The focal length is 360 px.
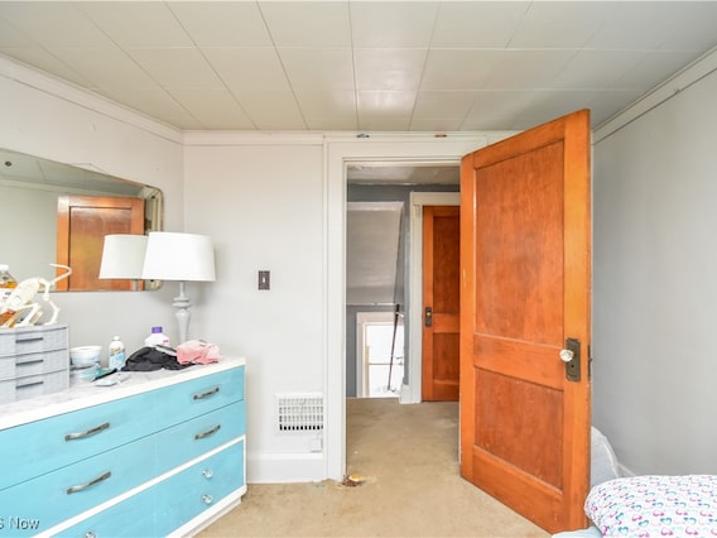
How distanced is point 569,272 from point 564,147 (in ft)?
1.93

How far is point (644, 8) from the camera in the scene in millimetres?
1165

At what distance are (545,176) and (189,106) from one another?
6.18 feet

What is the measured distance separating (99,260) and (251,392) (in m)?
1.12

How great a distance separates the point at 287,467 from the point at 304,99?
2.15 meters

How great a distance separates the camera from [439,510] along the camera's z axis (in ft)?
6.22

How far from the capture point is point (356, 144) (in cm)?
226

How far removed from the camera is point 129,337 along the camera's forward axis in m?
1.99

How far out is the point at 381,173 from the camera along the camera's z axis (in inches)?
126

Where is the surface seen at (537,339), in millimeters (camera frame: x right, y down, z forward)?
(902, 352, 1756)

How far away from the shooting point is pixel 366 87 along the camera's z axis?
1.70 m

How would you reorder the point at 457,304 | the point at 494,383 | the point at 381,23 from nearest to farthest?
the point at 381,23 → the point at 494,383 → the point at 457,304

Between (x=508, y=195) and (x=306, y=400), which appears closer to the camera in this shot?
(x=508, y=195)

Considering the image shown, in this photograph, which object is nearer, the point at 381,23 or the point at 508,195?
the point at 381,23

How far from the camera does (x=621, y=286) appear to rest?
78.0 inches

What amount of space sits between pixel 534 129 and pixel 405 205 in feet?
6.33

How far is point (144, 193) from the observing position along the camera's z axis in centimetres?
208

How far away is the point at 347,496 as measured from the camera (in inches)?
80.6

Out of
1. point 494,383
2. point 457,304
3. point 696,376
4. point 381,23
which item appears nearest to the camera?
point 381,23

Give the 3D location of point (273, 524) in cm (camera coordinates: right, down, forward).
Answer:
(-43, 129, 182)

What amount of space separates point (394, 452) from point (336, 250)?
60.7 inches

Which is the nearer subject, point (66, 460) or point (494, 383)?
point (66, 460)

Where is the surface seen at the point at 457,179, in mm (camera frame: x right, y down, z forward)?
(969, -865, 3420)
